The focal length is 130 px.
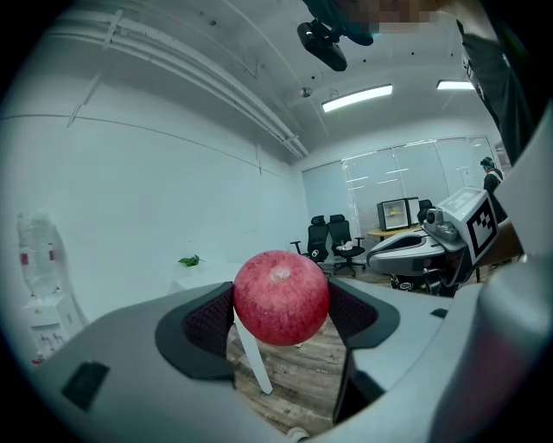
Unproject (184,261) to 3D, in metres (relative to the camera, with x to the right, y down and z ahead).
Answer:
(-0.794, 0.344, 0.952)

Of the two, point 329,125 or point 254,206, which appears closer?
point 254,206

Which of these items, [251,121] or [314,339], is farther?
[251,121]

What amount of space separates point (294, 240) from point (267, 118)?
2294 millimetres

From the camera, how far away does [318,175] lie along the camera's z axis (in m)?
2.776

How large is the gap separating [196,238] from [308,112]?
3.147 metres

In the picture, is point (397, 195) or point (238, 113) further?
point (397, 195)

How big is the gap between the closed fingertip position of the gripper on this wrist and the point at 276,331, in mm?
51

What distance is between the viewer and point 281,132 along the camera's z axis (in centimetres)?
199.5

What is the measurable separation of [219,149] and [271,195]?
1.133 metres

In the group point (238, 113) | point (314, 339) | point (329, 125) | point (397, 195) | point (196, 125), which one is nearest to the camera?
point (314, 339)

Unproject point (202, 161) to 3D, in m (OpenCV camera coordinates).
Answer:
(-0.817, -0.656, 1.239)

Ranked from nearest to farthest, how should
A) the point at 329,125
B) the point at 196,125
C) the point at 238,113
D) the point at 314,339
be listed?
1. the point at 314,339
2. the point at 196,125
3. the point at 238,113
4. the point at 329,125

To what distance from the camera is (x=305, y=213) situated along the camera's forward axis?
9.740 ft

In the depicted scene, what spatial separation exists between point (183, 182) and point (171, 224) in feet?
1.339

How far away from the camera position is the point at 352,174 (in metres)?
2.401

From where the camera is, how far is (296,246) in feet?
7.821

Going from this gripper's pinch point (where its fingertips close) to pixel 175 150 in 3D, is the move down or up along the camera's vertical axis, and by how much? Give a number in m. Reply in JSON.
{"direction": "up", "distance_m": 0.733}

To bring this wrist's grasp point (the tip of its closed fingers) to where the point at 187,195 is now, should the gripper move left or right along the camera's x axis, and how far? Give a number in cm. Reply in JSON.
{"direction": "left", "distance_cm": 86.8}

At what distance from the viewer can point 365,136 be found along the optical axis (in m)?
2.146

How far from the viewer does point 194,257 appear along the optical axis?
1051 mm

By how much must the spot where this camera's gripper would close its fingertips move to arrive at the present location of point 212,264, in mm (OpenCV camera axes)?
(-682, 395, 1138)

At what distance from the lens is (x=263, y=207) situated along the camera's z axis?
203.0 cm

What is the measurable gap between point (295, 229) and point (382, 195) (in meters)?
1.929

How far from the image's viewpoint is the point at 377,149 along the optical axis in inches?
81.32

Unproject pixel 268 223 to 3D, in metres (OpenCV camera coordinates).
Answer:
(-0.150, 0.036, 2.096)

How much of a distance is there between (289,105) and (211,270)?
298.1 cm
